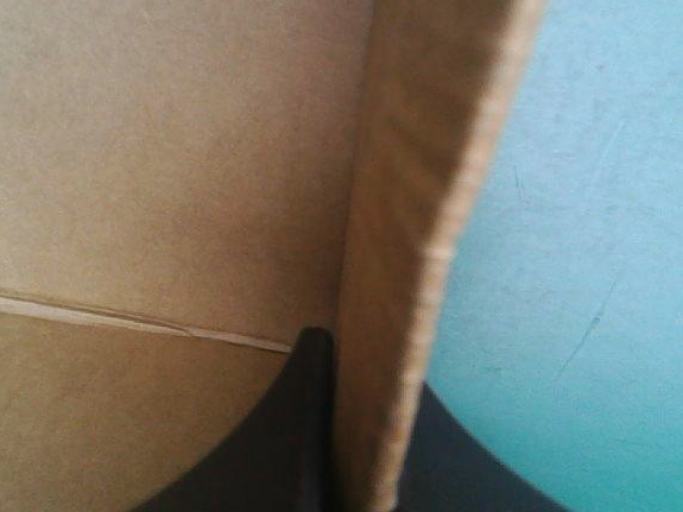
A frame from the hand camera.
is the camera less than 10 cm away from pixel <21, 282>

no

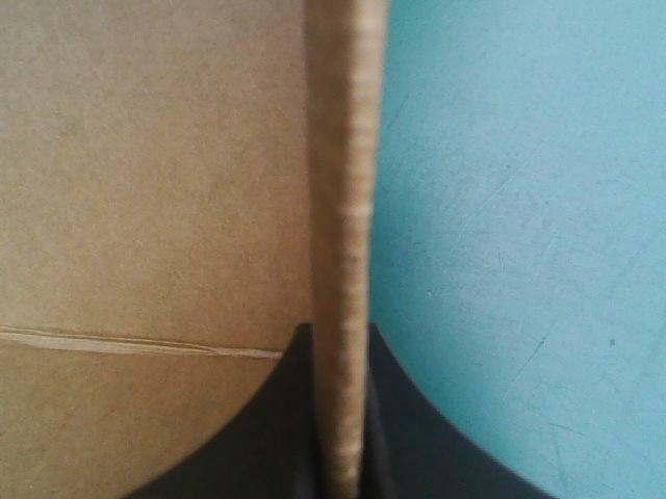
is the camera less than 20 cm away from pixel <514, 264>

no

